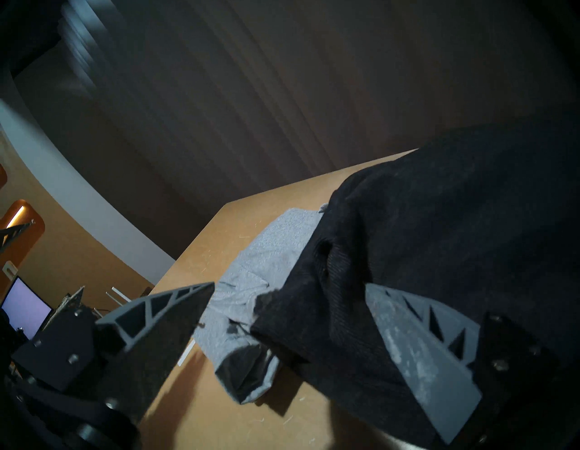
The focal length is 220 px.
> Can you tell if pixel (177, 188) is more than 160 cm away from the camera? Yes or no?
yes
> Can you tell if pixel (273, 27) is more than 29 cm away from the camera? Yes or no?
yes
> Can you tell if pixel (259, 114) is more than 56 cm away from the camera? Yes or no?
yes
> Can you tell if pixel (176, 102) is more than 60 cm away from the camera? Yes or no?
yes
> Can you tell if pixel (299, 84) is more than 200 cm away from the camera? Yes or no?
no
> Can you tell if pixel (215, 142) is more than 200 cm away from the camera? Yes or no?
no
